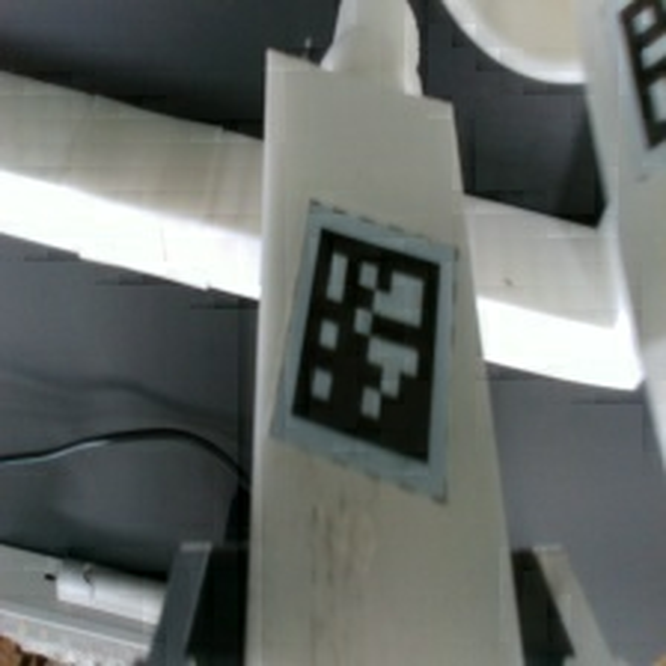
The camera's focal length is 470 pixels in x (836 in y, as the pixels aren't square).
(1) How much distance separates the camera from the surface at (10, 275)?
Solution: 24.9 centimeters
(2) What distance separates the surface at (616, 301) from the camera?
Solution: 17.2 centimeters
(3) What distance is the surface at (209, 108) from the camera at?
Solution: 18.5 centimeters
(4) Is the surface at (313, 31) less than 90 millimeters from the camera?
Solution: No
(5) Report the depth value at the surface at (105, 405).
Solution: 29.9 centimeters
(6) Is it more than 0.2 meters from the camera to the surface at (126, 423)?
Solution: Yes
